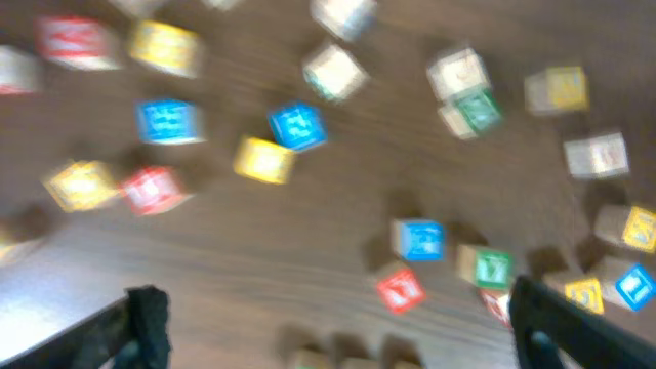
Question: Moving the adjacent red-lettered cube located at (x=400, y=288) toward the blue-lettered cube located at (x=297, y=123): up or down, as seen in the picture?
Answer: up

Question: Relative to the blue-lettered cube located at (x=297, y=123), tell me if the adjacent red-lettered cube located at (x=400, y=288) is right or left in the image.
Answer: right

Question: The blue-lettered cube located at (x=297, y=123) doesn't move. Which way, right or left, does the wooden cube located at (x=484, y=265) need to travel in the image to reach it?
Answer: left

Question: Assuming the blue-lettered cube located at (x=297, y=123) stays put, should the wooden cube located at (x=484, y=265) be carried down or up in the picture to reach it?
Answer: up

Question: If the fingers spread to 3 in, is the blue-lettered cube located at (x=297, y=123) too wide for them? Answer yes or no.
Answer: no

